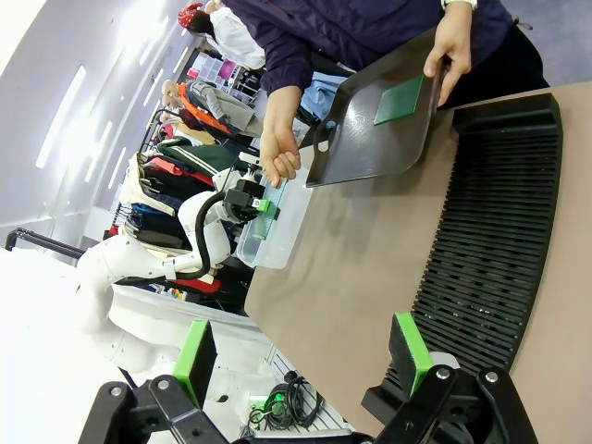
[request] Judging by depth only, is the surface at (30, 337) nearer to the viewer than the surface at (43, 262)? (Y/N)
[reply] Y
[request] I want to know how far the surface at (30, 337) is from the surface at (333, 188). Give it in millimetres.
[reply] It's about 1846 millimetres.
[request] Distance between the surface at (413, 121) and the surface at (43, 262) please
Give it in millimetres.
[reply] Around 2335 millimetres, point to point.
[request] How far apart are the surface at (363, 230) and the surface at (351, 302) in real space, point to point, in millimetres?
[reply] Close to 149 millimetres.
